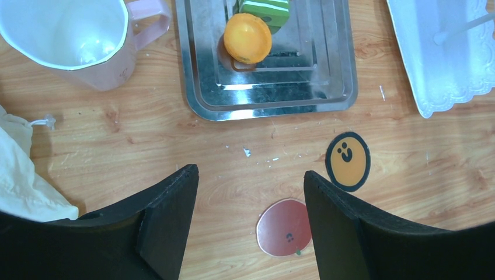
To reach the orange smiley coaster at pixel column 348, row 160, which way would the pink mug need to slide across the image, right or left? Right
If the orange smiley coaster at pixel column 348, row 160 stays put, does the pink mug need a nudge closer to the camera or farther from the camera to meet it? Farther
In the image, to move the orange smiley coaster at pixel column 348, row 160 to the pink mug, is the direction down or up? Up
